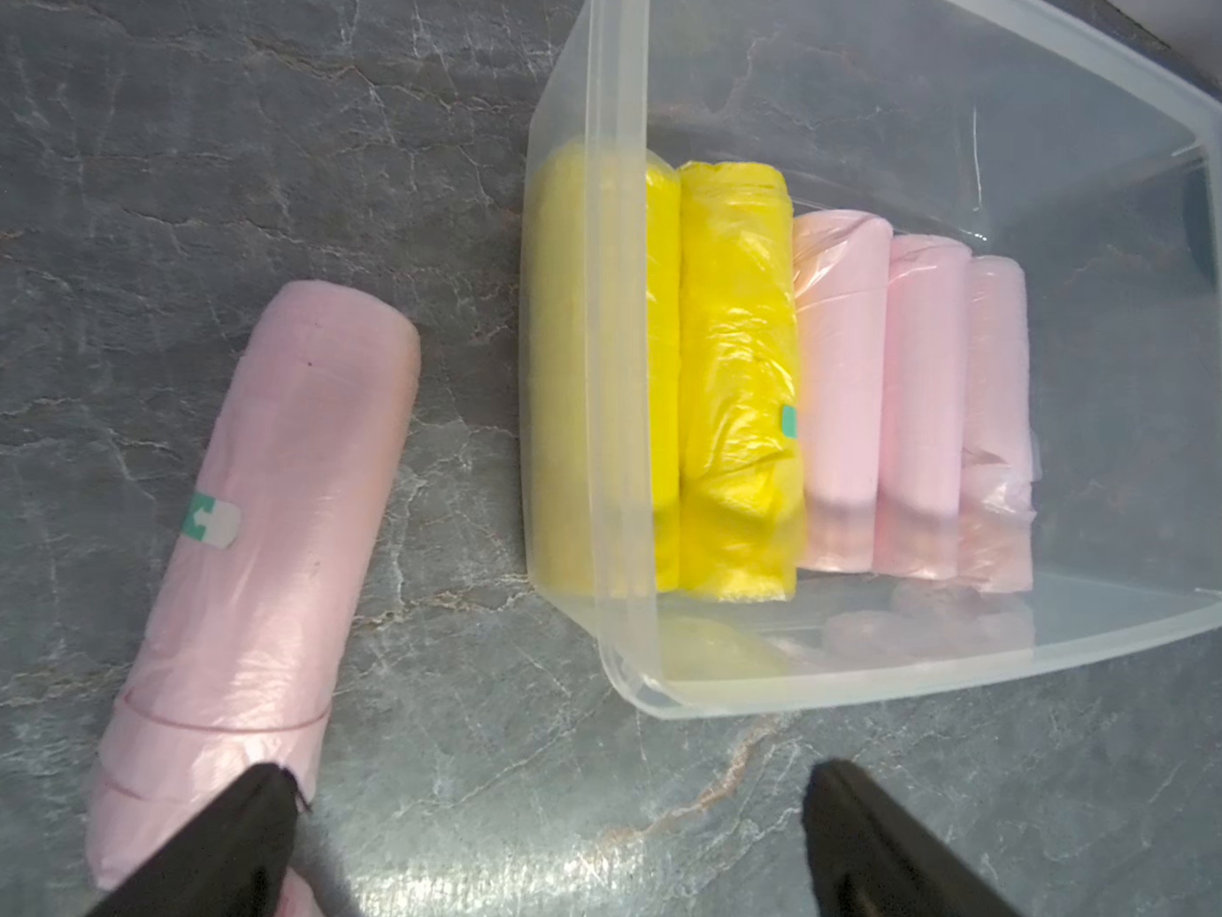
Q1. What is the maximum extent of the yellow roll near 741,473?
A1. It's about 138 millimeters long.

